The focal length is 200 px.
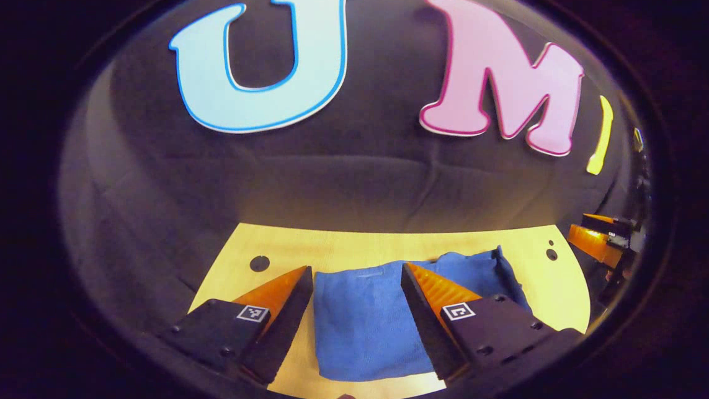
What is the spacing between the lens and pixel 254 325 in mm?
56

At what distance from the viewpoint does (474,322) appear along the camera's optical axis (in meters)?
0.052

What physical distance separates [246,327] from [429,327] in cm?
8.0

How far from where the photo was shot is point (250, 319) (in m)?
0.059

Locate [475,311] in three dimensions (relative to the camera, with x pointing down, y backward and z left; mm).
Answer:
(54, -60, -52)

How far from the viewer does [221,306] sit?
0.065m

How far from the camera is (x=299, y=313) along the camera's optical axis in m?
0.102

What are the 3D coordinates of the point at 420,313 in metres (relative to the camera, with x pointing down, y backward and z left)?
(0.068, -0.085, -0.035)

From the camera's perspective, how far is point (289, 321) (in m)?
0.083

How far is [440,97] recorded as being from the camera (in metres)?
0.191

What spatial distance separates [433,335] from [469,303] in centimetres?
2.3

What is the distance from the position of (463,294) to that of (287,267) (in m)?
0.386

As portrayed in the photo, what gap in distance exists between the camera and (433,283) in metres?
0.103

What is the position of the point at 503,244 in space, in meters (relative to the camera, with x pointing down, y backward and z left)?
(0.132, -0.399, -0.388)

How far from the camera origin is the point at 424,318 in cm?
7.8

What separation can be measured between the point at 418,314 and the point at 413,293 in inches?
0.66

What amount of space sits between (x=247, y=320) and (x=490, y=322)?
98 millimetres
